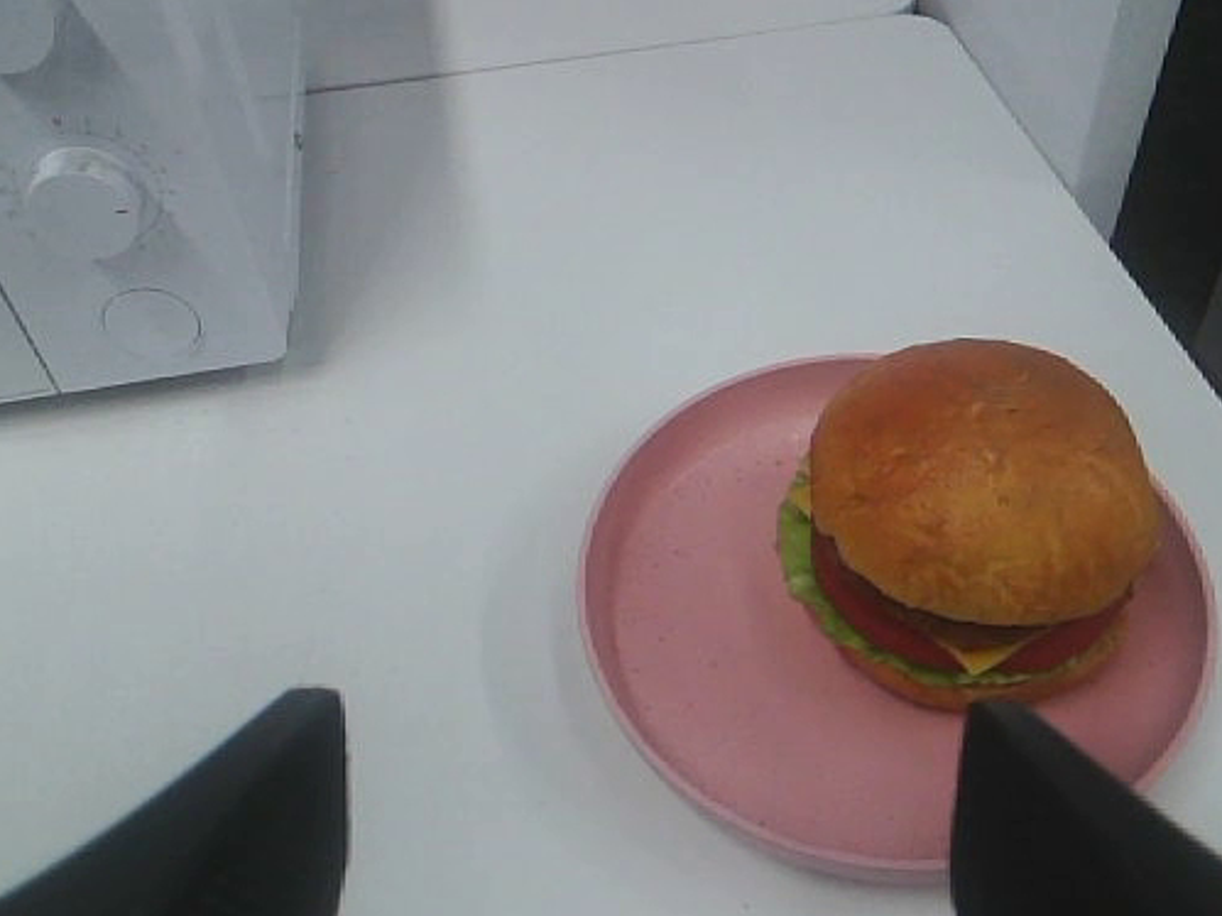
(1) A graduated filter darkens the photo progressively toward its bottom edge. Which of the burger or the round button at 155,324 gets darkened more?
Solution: the burger
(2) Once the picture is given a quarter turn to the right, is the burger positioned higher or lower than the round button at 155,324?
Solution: lower
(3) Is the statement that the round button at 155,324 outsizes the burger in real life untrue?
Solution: yes
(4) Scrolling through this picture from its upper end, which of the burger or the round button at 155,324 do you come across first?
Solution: the round button
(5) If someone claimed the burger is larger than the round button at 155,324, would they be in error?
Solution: no
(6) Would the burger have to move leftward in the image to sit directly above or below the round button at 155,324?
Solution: yes
